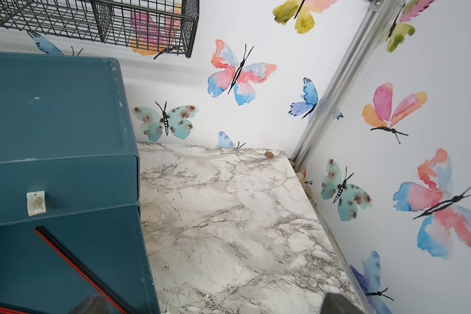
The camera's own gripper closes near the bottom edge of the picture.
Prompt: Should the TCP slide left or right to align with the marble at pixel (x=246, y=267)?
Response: Right.

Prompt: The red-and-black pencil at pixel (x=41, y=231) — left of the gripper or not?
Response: Yes.

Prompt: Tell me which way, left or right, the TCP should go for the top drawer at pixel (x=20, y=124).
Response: Left.

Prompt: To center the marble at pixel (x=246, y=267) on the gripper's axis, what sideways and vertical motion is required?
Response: Right 6.6 cm; down 23.1 cm.

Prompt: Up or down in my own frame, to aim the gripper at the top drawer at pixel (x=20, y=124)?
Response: Up.

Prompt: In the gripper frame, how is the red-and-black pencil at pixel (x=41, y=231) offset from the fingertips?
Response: Left 21.4 cm; down 10.1 cm; forward 17.1 cm.

